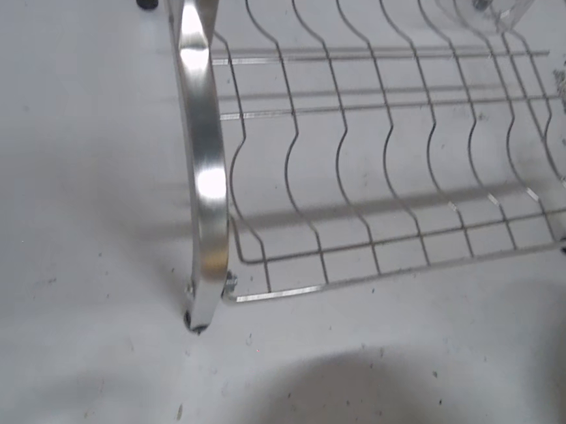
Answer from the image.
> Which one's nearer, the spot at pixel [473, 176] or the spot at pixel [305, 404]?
The spot at pixel [305, 404].
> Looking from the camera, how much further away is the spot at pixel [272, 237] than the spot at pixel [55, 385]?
About 2.6 inches.
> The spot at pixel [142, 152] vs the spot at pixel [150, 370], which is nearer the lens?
The spot at pixel [150, 370].
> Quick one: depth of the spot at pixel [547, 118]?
About 16.4 inches.
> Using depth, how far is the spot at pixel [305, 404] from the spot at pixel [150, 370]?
About 3.9 inches.
